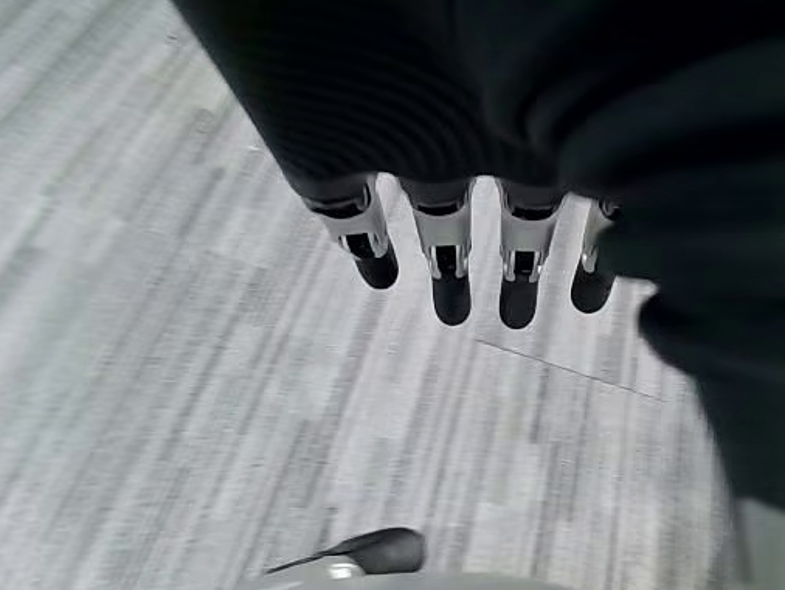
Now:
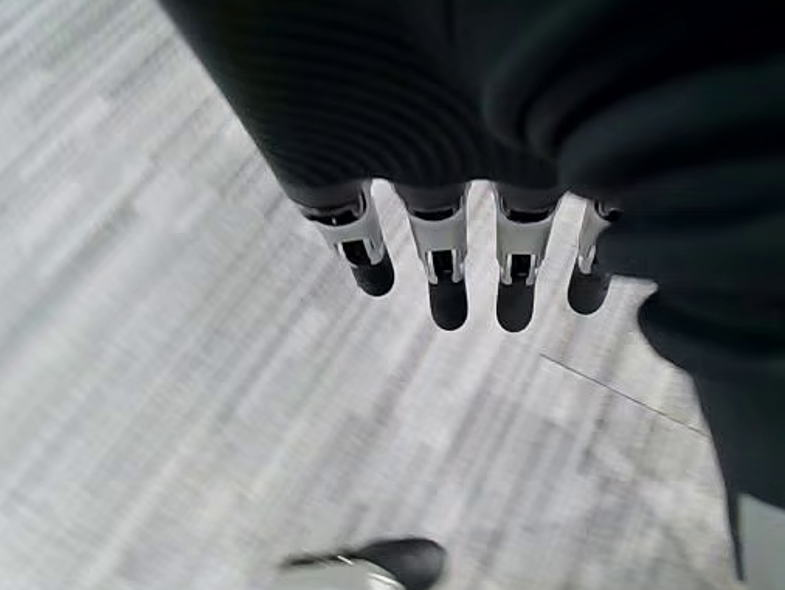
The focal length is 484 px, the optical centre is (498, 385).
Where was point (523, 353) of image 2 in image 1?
[460, 340]
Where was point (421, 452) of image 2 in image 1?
[379, 447]
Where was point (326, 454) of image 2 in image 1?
[284, 463]
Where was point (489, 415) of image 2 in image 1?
[439, 401]
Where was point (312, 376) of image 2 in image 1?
[258, 391]
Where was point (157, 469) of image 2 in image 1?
[108, 508]
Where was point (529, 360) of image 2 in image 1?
[467, 346]
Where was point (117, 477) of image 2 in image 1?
[66, 523]
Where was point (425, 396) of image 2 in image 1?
[375, 393]
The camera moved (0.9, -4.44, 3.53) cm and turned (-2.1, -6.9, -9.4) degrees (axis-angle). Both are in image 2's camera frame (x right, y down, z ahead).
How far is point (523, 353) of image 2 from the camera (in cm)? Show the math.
In image 1: (460, 340)
Lens distortion: small
Corrected for the turn = (460, 340) rotated by (2.1, 6.9, 9.4) degrees = (527, 321)
Disparity in y = 321 - 353 = -32 px
Pixels from centre = 321 - 385 = -64 px
Depth = (focal length · move down - pixels from centre · move ahead) / disparity = (484 · (-4.44) - (-64) · 3.53) / (-32) = (-2148.96 - (-225.92)) / (-32) = -1923.04 / (-32) = 60.1 cm
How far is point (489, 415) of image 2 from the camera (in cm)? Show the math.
In image 1: (439, 401)
Lens distortion: small
Corrected for the turn = (439, 401) rotated by (2.1, 6.9, 9.4) degrees = (497, 378)
Disparity in y = 378 - 415 = -37 px
Pixels from centre = 378 - 385 = -7 px
Depth = (focal length · move down - pixels from centre · move ahead) / disparity = (484 · (-4.44) - (-7) · 3.53) / (-37) = (-2148.96 - (-24.71)) / (-37) = -2124.25 / (-37) = 57.4 cm
